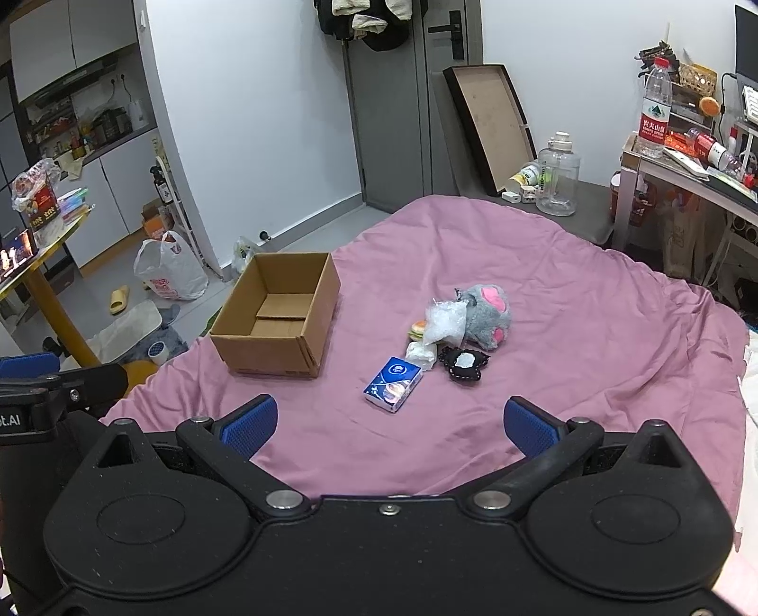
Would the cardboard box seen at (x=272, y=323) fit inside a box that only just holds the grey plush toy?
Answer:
No
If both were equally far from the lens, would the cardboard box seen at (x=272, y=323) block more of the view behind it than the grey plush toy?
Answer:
Yes
